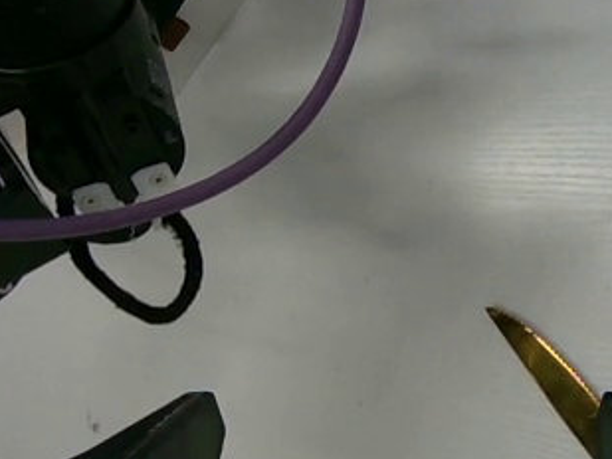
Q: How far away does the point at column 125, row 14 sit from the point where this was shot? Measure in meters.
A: 0.283 m
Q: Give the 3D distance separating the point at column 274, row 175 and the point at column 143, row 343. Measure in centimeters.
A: 15.1 cm
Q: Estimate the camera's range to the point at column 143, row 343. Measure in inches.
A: 21.3 in
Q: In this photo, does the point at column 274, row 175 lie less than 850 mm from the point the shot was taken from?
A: yep
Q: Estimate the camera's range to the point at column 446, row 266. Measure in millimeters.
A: 393 mm
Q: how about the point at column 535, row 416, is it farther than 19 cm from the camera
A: yep
